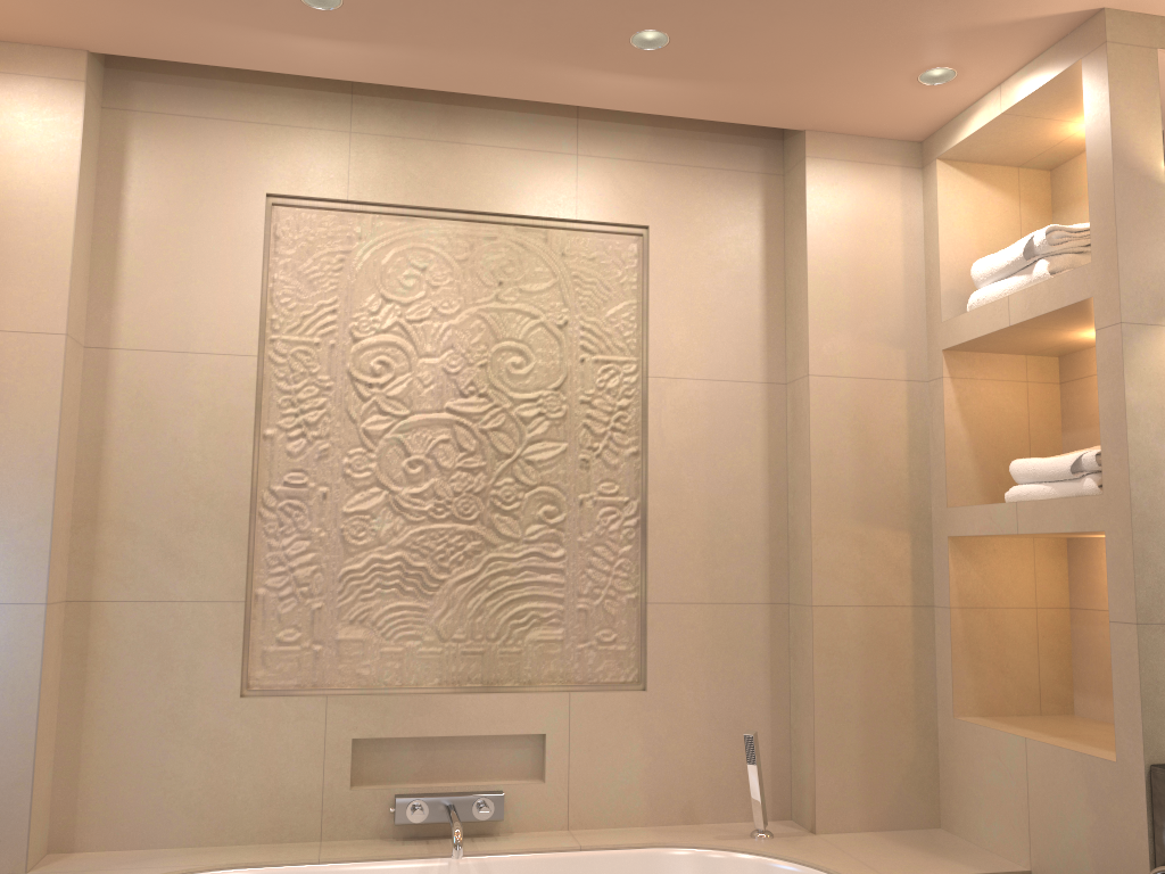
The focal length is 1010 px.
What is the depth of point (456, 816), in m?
2.46
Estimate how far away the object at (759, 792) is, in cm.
265.0
